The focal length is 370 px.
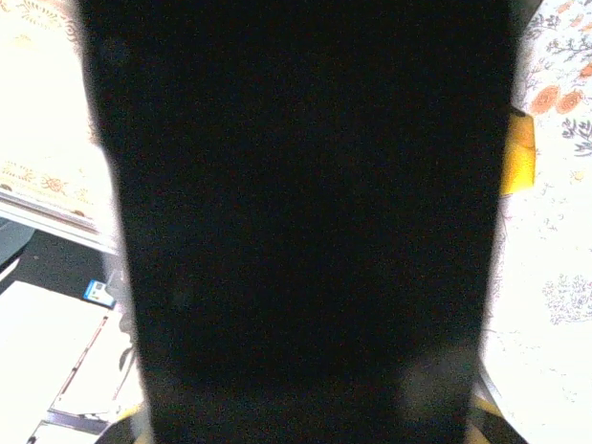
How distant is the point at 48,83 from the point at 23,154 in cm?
15.1

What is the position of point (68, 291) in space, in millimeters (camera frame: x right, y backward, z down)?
(-555, -908, 169)

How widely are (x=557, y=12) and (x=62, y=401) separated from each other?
324.6 centimetres

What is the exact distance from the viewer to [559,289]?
351 mm

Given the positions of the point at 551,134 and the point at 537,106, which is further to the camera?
the point at 537,106

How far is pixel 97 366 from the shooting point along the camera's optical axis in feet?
8.72

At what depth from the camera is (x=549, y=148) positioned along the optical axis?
42.4cm

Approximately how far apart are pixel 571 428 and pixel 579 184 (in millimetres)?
228

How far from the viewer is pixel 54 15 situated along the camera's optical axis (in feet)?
1.96

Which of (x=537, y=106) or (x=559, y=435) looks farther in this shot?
(x=537, y=106)

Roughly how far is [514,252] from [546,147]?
0.13 meters

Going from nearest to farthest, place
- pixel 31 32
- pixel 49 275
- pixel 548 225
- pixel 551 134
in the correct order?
pixel 548 225 → pixel 551 134 → pixel 31 32 → pixel 49 275

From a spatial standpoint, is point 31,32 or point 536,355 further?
point 31,32

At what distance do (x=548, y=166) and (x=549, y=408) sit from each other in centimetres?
25.4

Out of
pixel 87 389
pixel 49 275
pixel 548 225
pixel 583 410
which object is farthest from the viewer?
pixel 87 389

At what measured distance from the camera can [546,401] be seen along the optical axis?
32.3 cm

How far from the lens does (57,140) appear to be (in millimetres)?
691

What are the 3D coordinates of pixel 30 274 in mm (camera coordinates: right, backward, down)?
(-639, -895, 125)

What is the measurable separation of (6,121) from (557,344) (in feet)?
2.91

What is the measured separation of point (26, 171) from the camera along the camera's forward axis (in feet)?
2.35

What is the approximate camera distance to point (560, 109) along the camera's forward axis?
0.43m

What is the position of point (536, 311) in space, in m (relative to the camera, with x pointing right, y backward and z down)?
(0.240, -0.365, 0.089)

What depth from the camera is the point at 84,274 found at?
905 millimetres
